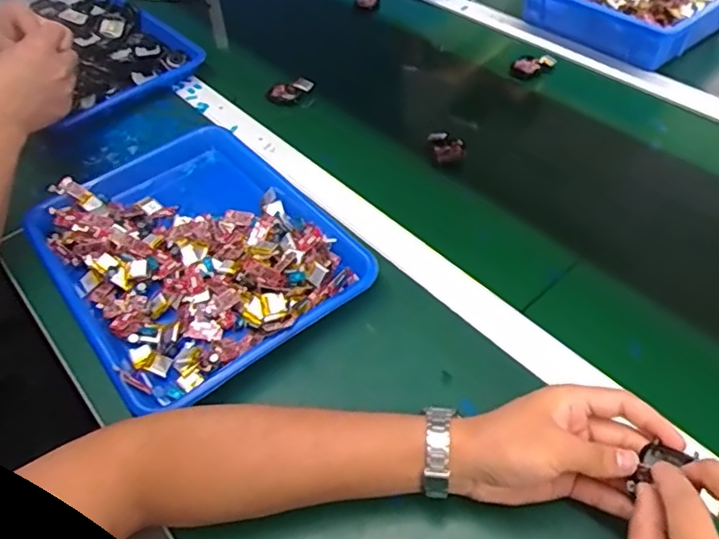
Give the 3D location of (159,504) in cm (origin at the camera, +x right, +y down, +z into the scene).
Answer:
(-13.2, 15.5, 39.4)

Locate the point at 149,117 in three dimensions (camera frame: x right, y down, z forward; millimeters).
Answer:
(-278, -201, 787)

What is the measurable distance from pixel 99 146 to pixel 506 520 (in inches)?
25.09

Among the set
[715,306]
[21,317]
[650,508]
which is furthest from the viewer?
[715,306]

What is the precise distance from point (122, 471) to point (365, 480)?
0.158 m

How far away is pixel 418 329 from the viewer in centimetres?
53.1

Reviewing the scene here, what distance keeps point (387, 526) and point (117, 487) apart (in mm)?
184

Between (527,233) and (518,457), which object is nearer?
(518,457)

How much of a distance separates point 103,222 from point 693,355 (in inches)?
22.99

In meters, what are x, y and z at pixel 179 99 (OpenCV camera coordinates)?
(-0.244, -0.231, 0.807)

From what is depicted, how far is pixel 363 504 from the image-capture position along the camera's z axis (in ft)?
1.402

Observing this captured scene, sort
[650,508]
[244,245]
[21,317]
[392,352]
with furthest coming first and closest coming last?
[21,317], [244,245], [392,352], [650,508]

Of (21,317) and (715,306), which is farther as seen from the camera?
(715,306)

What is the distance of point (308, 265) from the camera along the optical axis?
0.550 m

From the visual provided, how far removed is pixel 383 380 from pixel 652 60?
55.7 cm

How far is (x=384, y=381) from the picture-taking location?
1.657ft

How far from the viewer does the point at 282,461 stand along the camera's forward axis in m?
0.395

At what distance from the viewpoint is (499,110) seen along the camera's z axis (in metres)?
1.365

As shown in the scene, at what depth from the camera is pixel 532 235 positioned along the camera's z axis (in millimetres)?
576

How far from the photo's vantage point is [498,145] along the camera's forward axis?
1418 mm

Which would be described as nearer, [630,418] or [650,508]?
[650,508]

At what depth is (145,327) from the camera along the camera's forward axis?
21.27 inches

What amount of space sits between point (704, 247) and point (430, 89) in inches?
26.01
